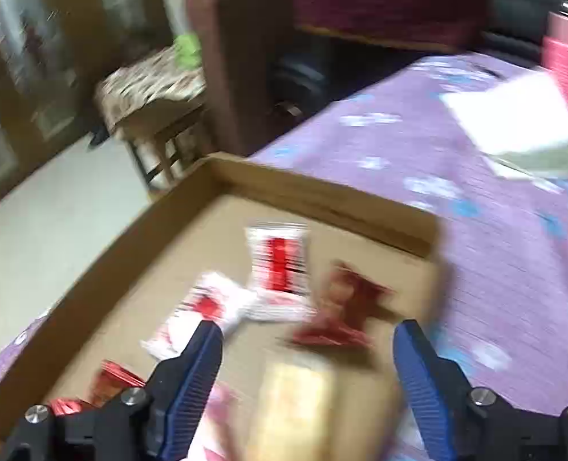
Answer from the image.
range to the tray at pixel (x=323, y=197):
26.3 cm
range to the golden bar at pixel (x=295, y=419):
16.5 cm
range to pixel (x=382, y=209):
23.9 cm
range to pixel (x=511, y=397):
15.9 cm
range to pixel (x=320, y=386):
17.8 cm
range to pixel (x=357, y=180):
31.5 cm
